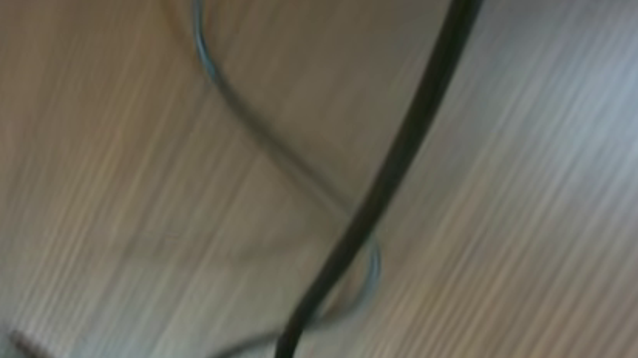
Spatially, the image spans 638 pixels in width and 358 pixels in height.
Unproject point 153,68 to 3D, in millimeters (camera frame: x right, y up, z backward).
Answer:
(-66, 44, -197)

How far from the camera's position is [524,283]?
0.713ft

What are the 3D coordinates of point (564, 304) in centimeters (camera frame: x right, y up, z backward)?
(10.6, -5.5, -22.0)

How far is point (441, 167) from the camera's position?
21.0 centimetres

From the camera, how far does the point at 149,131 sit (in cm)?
19.9

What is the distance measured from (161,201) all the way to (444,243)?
0.389 feet

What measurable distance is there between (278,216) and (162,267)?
5.3cm

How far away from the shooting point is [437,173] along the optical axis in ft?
0.689

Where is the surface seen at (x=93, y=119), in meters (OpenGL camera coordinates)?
(-0.091, 0.024, -0.197)

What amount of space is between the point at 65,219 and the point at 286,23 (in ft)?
0.393

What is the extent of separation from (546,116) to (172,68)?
0.152m

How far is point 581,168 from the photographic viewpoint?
0.707ft

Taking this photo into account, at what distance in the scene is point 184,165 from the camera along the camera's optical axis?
20.1 centimetres

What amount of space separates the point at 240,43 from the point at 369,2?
0.053 metres

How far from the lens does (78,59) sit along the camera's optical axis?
0.194 meters

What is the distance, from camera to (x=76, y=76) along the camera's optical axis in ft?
0.639

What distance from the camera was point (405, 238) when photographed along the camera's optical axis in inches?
8.31

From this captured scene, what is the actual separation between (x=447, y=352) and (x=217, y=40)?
0.162 metres
